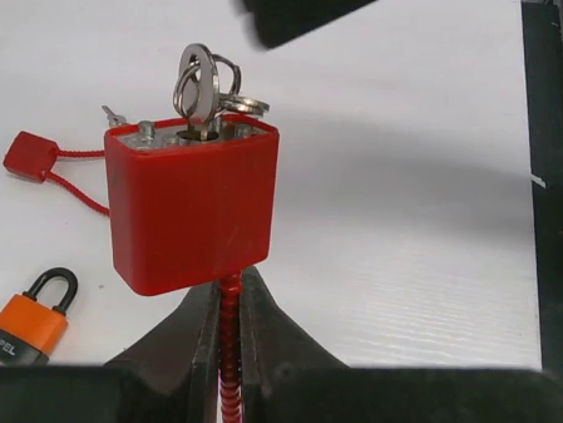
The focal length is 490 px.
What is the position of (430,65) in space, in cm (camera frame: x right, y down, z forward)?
(13.2, -12.9, 44.4)

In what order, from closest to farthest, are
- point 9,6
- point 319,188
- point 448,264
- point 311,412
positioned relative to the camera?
point 311,412 → point 448,264 → point 319,188 → point 9,6

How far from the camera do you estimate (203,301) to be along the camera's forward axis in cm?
11.1

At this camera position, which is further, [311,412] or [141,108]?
[141,108]

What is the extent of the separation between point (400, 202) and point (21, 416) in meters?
0.359

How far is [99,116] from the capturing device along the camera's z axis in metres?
0.413

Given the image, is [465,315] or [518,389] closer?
[518,389]

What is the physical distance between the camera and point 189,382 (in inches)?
2.53

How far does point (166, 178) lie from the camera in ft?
0.278

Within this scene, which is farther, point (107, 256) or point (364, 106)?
point (364, 106)

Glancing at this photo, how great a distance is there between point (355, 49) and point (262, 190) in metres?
0.388

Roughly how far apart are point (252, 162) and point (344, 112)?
1.094 ft

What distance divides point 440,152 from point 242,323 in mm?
333

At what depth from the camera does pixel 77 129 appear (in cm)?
40.5

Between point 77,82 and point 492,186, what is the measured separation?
1.193 ft

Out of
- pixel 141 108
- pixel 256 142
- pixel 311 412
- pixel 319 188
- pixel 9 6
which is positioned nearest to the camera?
pixel 311 412

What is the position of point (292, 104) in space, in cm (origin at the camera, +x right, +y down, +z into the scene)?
(0.9, -9.1, 42.0)

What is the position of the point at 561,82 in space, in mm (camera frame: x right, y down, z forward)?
(250, -116, 456)

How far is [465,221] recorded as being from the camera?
0.366 m

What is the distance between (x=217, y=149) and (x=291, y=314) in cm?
25.3

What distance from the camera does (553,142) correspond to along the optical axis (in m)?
0.422

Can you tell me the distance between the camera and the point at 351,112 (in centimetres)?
41.6

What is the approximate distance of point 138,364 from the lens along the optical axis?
75 mm
